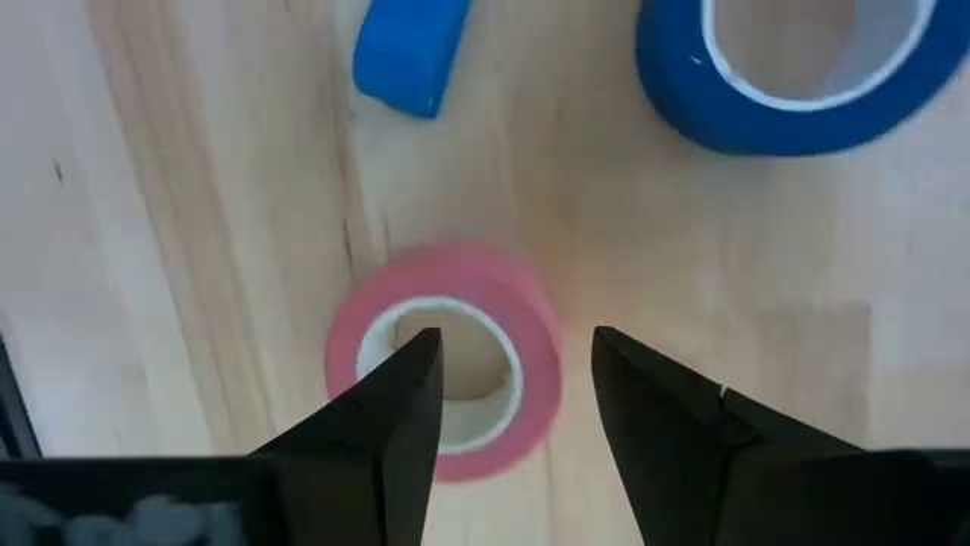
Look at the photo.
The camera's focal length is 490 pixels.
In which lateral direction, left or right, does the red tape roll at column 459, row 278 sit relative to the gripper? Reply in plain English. To center on the red tape roll at column 459, row 278, the arm must translate left.
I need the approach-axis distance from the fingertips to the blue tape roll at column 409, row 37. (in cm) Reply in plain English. Looking down the gripper's axis, the fingertips are behind the blue tape roll at column 409, row 37 by 2.8 centimetres.
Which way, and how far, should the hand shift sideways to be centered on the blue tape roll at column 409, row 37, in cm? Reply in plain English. The horizontal offset in the image from the tool tip to the blue tape roll at column 409, row 37 is 2.8 centimetres to the left.
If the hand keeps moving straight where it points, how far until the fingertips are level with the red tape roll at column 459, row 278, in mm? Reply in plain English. Depth-wise, along the approach, the red tape roll at column 459, row 278 lies in front of the fingers by 22 millimetres.
